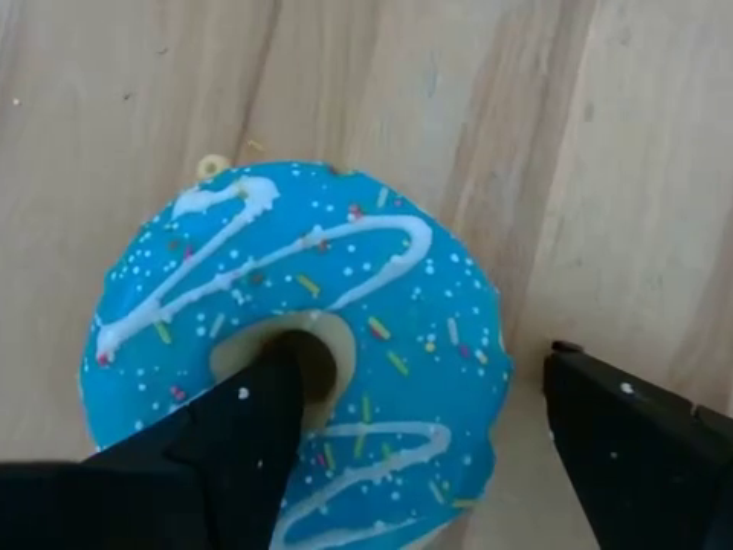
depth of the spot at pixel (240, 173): 94 mm
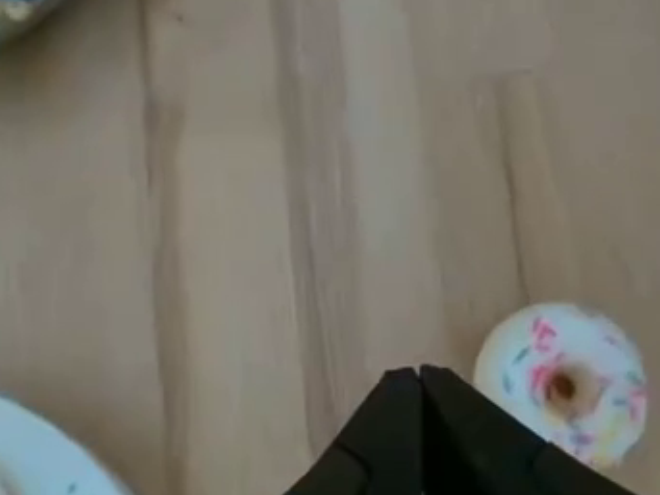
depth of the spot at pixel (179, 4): 227 mm
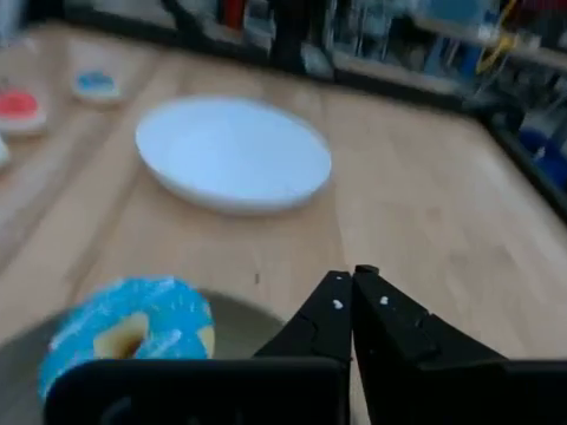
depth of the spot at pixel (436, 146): 552 mm
